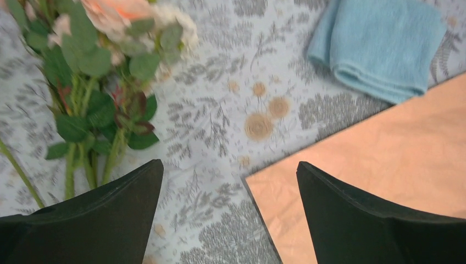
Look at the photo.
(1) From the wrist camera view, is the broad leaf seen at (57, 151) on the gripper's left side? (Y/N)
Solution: Y
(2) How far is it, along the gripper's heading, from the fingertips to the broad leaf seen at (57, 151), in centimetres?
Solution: 7.5 cm
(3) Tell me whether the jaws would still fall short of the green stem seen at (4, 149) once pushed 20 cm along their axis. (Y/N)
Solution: N
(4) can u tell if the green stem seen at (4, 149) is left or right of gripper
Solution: Left
